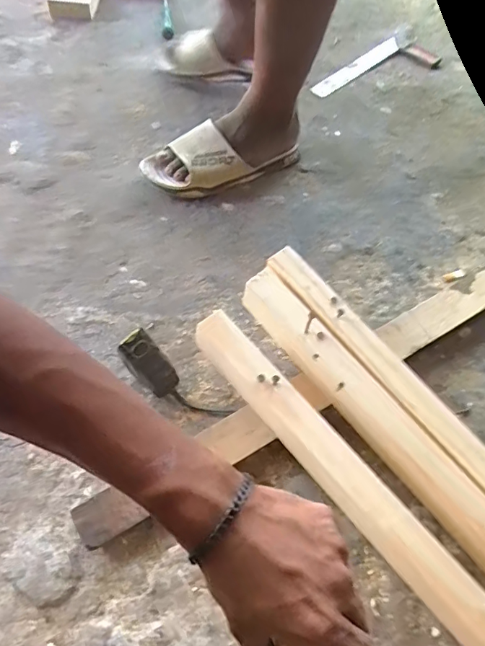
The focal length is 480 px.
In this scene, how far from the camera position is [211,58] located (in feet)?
3.07

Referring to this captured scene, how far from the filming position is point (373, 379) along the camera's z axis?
534 mm

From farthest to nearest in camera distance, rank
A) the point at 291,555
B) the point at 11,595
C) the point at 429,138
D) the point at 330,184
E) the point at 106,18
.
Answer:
1. the point at 106,18
2. the point at 429,138
3. the point at 330,184
4. the point at 11,595
5. the point at 291,555

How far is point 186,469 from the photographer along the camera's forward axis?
0.952 ft

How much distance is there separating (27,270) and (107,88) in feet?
1.48

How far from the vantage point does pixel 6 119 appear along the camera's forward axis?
826 mm

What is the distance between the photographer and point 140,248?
2.337ft

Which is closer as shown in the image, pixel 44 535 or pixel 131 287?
pixel 44 535

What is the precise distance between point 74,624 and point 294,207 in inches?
24.59

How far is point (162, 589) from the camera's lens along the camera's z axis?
481mm

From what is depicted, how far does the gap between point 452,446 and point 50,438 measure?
16.48 inches

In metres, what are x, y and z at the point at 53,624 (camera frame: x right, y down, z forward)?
(-0.183, 0.292, 0.460)

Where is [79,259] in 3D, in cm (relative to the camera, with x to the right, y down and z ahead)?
(-23.6, -9.2, 69.2)

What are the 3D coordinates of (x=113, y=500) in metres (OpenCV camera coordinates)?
(-0.135, 0.186, 0.499)

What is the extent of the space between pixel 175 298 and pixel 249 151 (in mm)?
302

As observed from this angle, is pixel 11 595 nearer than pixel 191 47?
Yes

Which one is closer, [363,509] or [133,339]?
[363,509]

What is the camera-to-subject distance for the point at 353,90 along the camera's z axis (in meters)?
0.98

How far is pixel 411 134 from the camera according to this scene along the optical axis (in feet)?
3.00

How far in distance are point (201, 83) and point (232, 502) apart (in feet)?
2.87

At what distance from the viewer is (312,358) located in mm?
545

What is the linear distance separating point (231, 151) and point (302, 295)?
32.9cm

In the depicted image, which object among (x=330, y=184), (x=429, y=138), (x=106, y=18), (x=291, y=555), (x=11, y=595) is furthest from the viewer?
(x=106, y=18)
